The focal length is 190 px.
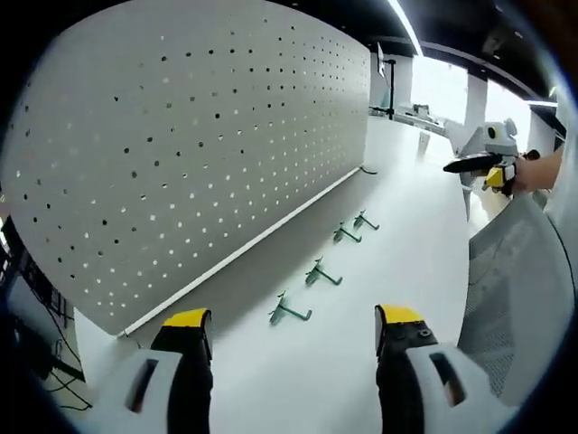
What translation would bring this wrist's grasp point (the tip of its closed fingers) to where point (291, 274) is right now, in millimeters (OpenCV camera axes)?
(2, 25, 140)

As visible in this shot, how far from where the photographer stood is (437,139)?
1100mm

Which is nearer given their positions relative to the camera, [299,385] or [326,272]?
[299,385]

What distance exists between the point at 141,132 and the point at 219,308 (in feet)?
0.73

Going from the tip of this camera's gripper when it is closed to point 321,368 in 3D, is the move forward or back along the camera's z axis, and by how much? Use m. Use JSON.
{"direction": "forward", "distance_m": 0.035}

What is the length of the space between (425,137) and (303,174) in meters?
0.92

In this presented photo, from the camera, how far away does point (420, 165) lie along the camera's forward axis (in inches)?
23.49

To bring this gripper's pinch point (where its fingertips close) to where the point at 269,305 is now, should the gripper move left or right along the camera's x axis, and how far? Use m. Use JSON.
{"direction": "left", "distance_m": 0.025}

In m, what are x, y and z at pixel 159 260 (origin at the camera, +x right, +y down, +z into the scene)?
(-0.158, 0.047, 0.186)

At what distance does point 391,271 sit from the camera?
0.833 feet

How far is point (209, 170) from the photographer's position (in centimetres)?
19.9

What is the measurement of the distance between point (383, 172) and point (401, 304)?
1.413ft

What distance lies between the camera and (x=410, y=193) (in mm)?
431

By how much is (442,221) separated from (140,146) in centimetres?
53.3

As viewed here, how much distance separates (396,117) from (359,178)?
340.0 cm

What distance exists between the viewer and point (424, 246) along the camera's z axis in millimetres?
287

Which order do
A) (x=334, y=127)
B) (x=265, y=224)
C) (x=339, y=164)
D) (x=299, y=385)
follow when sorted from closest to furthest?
1. (x=299, y=385)
2. (x=265, y=224)
3. (x=334, y=127)
4. (x=339, y=164)

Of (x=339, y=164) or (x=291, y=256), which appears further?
(x=339, y=164)

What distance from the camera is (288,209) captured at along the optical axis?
349 millimetres

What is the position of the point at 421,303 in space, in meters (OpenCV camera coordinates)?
(0.182, 0.115, 0.204)

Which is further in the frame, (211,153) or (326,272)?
(326,272)

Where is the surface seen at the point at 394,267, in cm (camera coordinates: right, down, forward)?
(15.9, 7.1, 26.0)

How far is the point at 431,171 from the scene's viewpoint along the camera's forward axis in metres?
0.56

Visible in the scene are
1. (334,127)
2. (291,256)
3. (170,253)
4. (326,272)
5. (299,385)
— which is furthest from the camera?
(334,127)

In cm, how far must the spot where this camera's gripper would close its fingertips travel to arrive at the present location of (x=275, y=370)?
11.6

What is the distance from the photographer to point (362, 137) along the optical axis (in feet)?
1.58

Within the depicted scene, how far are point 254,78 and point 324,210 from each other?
0.27m
